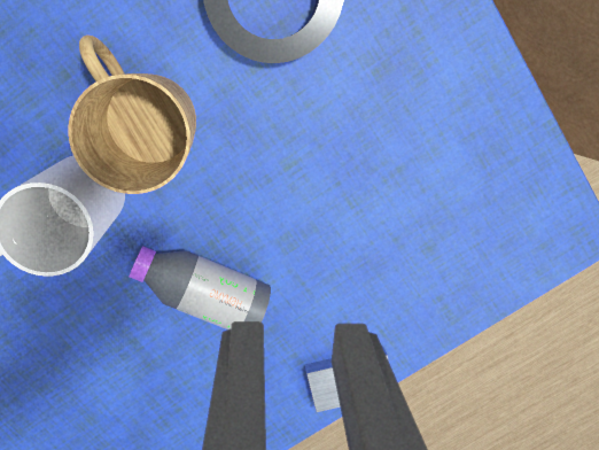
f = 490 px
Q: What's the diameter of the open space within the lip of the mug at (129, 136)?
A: roughly 8.2 cm
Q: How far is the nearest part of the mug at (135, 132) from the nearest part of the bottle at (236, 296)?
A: roughly 7.0 cm
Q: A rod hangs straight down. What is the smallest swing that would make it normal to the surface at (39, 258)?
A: roughly 90 degrees
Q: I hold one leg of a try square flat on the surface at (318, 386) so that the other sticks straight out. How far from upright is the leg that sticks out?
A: roughly 0 degrees
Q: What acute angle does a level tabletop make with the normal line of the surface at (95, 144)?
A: roughly 2 degrees
